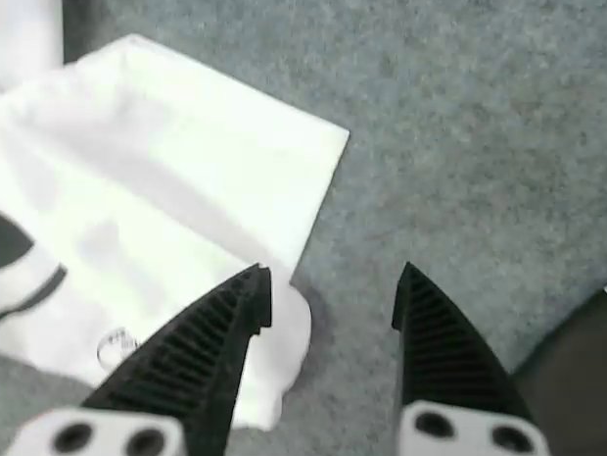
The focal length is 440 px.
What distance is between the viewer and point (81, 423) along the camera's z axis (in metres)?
0.07

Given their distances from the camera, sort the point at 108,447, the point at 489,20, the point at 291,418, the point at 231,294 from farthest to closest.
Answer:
the point at 291,418
the point at 489,20
the point at 231,294
the point at 108,447

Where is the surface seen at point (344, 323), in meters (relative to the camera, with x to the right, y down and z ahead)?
(0.019, 0.046, 0.214)

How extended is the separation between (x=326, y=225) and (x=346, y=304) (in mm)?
42

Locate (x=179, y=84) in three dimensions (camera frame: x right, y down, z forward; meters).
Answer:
(-0.048, -0.055, 0.170)

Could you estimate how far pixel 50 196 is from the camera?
0.623 feet

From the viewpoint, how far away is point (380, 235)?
0.20 m

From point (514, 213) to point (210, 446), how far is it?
0.16 meters

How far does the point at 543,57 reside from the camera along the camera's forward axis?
165 millimetres

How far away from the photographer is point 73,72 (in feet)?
0.55

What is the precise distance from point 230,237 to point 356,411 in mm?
118

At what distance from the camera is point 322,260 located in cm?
20.1

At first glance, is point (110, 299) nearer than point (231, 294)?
No

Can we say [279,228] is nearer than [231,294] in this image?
No

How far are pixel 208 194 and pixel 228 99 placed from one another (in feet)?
0.13

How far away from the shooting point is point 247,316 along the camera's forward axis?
0.380 ft

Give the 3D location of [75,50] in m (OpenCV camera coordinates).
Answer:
(-0.085, -0.067, 0.166)

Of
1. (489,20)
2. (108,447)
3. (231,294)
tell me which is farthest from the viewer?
(489,20)

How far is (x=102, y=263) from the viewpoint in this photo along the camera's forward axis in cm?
20.3

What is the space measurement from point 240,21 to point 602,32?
0.13 meters

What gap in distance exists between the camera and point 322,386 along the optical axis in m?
0.23

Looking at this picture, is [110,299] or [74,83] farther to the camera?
[110,299]

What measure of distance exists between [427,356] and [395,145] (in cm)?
10.3
